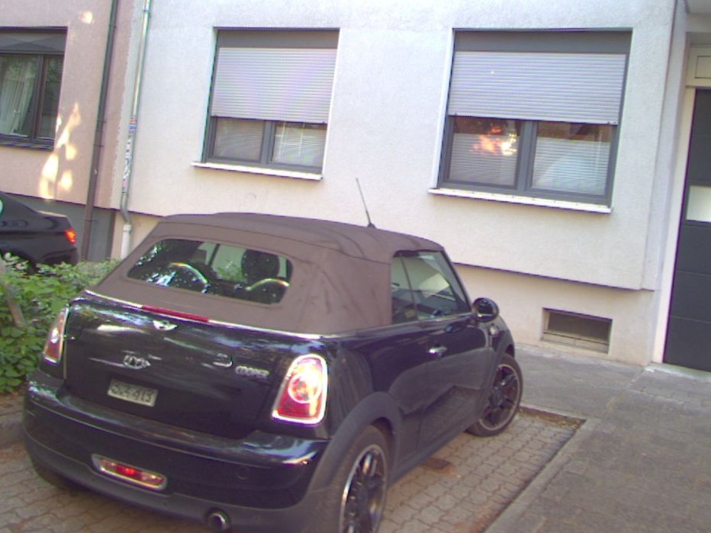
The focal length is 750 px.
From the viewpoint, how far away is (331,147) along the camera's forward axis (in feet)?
32.0

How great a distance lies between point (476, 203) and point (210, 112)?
14.1ft

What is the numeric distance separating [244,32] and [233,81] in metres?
0.69

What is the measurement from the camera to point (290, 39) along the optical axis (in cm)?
1021

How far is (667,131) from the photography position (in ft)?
25.7

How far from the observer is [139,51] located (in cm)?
1138

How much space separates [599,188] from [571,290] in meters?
1.14

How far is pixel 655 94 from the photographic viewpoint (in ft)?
25.7

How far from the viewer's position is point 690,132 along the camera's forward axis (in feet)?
27.0

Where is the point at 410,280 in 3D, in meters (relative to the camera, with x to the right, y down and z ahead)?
(0.30, 0.07, 3.99)

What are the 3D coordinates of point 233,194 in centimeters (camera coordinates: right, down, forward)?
(-169, -98, 1053)

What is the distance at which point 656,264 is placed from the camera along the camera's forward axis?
7.95m

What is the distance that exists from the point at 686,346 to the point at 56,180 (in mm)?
9600

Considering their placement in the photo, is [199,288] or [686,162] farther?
[686,162]

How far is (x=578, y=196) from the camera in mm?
8353

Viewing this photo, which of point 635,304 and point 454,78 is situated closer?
point 635,304

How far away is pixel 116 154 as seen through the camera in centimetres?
1160

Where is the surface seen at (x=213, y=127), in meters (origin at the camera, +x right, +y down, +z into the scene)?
(-2.05, -1.94, 10.92)

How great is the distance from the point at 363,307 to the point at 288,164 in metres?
7.05

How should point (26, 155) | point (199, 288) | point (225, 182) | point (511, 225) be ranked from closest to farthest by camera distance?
point (199, 288) < point (511, 225) < point (225, 182) < point (26, 155)

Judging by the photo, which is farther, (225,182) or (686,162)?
(225,182)

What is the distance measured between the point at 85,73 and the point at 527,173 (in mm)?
7306

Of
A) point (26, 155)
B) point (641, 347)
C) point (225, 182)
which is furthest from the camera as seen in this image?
point (26, 155)
